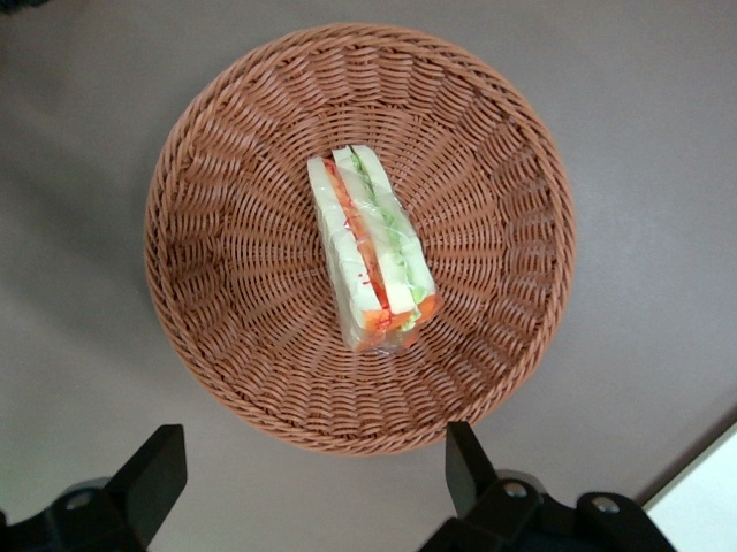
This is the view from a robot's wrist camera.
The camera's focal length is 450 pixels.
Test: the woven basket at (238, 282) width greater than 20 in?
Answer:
No.
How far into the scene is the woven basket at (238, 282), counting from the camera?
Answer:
34.8 cm.
